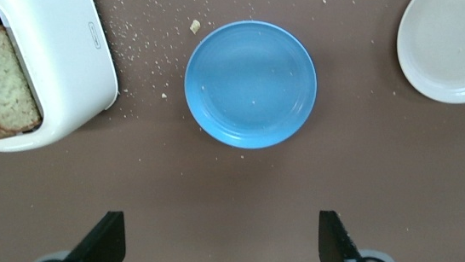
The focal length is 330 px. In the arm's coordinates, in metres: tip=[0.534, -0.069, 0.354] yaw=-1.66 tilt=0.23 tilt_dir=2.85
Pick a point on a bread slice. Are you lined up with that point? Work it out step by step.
Bread slice: at (3, 110)
Going straight down, the gripper lands at: (247, 61)
Error right in the image ~ -0.247 m
Error up in the image ~ -0.007 m
Image right, in the arm's axes = (cos(yaw), sin(yaw)) = (cos(-1.66), sin(-1.66)) = (-0.089, -0.996)
Image up, in the arm's axes = (-sin(yaw), cos(yaw)) = (0.996, -0.089)
Move = error right * image right + error up * image up = -0.247 * (-0.089, -0.996) + (-0.007) * (0.996, -0.089) = (0.015, 0.247) m
Target = tip + move = (0.534, -0.069) + (0.015, 0.247) = (0.549, 0.178) m
Length of the move = sqrt(0.015**2 + 0.247**2) = 0.247 m
Lined up (within 0.02 m)? 0.247 >= 0.02, so no
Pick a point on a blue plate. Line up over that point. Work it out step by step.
Blue plate: at (251, 77)
Going straight down, the gripper lands at: (247, 61)
Error right in the image ~ 0.005 m
Error up in the image ~ -0.026 m
Image right, in the arm's axes = (cos(yaw), sin(yaw)) = (cos(-1.66), sin(-1.66)) = (-0.089, -0.996)
Image up, in the arm's axes = (-sin(yaw), cos(yaw)) = (0.996, -0.089)
Move = error right * image right + error up * image up = 0.005 * (-0.089, -0.996) + (-0.026) * (0.996, -0.089) = (-0.026, -0.003) m
Target = tip + move = (0.534, -0.069) + (-0.026, -0.003) = (0.508, -0.072) m
Length of the move = sqrt((-0.026)**2 + (-0.003)**2) = 0.026 m
Lined up to begin with (within 0.02 m)? 0.026 >= 0.02, so no
